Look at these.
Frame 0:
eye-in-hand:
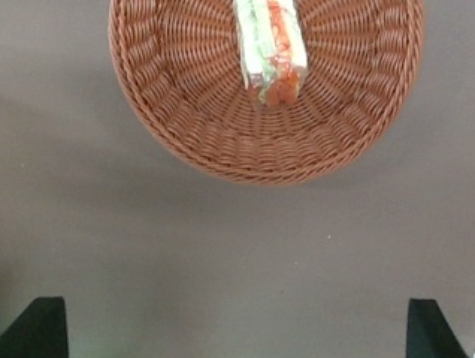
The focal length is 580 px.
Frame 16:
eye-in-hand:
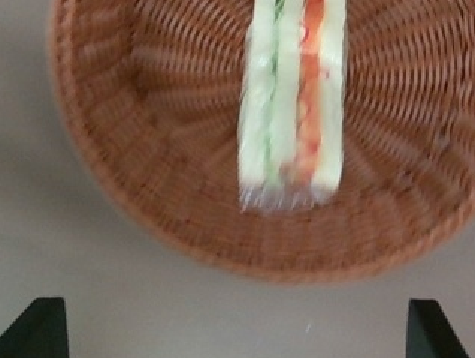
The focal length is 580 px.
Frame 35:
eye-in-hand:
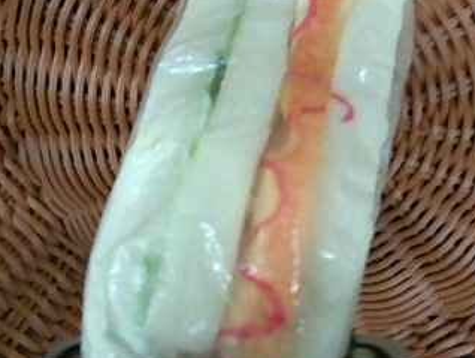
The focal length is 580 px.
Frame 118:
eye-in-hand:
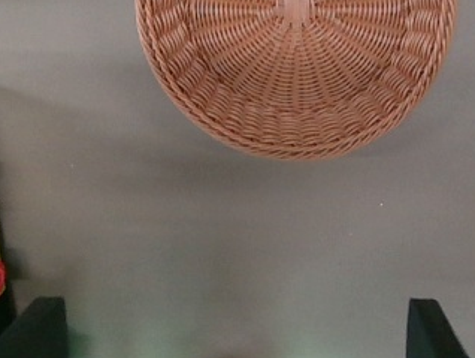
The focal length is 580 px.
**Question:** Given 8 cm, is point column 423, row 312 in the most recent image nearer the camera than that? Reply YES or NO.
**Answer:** NO

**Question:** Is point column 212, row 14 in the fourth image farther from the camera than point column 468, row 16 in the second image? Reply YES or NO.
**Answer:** YES

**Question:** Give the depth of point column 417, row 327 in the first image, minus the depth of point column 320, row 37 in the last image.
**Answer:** -42 cm

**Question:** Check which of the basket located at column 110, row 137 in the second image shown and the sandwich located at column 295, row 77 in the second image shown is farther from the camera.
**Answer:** the basket

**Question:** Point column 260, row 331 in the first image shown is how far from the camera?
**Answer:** approximately 71 cm

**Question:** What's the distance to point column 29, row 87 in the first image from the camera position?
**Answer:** approximately 63 cm

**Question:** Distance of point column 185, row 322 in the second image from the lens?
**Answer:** approximately 53 cm

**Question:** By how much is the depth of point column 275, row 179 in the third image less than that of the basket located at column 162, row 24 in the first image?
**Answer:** 47 cm

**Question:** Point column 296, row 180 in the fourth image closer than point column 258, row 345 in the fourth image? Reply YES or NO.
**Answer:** YES

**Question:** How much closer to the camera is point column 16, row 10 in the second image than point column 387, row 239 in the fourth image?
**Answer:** 25 cm

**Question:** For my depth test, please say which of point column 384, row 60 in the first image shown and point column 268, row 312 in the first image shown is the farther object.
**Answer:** point column 268, row 312 in the first image shown

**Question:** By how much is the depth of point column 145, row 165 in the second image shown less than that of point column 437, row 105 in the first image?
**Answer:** 18 cm

